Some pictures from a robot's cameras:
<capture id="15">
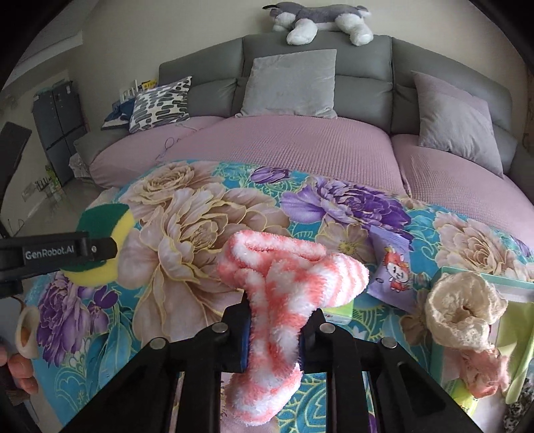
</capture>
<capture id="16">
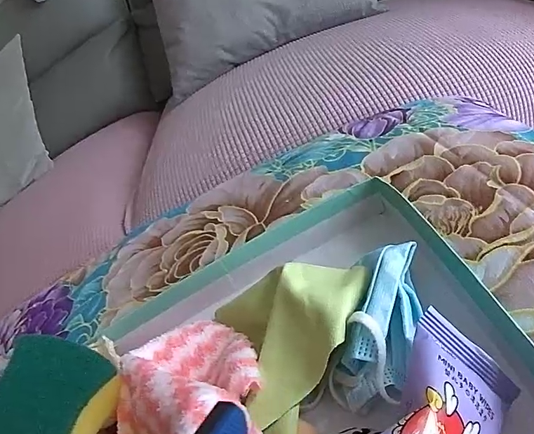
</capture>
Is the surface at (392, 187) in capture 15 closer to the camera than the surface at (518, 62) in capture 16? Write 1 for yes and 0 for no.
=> 1
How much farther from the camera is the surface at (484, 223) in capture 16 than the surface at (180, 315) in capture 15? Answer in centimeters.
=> 5.1
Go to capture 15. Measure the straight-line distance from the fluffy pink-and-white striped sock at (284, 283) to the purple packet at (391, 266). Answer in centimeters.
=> 13.8
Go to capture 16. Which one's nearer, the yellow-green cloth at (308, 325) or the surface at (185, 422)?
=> surface at (185, 422)
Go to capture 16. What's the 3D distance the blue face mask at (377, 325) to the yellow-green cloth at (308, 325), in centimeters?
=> 3.6
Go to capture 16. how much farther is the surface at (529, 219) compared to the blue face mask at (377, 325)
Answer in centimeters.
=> 3.9
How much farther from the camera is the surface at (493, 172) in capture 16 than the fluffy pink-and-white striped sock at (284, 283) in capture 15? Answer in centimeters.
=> 17.7
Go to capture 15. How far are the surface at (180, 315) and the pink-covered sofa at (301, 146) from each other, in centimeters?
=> 43.6
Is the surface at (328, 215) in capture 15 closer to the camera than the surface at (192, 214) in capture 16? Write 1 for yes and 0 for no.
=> 1
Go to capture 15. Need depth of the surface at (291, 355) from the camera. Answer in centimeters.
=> 7.6
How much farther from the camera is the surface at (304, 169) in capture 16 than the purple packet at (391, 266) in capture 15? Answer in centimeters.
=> 21.6
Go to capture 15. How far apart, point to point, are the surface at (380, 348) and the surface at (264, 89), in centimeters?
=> 88.4
